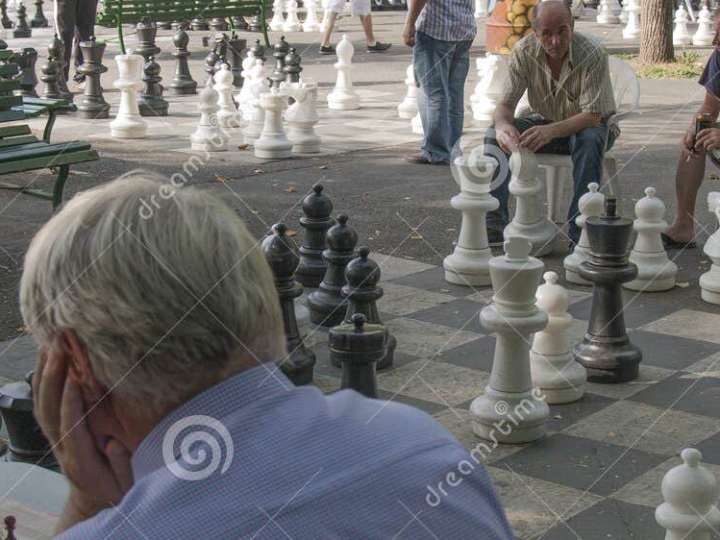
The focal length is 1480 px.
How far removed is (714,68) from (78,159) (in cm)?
316

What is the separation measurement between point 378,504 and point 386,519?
18mm

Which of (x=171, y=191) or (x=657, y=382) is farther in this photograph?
(x=657, y=382)

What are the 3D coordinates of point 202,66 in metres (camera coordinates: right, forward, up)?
(-1.49, 14.09, 1.92)

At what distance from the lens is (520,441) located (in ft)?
15.5

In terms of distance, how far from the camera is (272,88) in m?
10.4

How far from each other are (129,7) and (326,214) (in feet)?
27.4

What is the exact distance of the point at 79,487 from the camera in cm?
172

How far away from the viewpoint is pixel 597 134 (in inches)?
280

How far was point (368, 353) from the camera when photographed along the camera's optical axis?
4248mm

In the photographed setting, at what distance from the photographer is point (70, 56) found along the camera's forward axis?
1246 cm

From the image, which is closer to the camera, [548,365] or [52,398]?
[52,398]

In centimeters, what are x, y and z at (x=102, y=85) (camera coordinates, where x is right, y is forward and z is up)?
(-218, 1260, 156)

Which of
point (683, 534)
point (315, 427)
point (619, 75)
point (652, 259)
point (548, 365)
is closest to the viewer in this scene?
point (315, 427)

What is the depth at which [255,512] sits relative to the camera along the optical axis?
1.49m

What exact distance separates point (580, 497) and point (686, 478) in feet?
3.03

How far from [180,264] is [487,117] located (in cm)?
869

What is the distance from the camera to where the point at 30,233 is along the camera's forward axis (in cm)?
759

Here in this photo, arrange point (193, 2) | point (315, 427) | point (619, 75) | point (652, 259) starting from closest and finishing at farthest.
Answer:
point (315, 427) < point (652, 259) < point (619, 75) < point (193, 2)

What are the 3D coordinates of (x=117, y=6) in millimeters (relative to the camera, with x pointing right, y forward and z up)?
(-2179, 13405, 2370)

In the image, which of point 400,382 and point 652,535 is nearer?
point 652,535

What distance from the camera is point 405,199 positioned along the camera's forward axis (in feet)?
27.1

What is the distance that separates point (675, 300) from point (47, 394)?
16.4ft
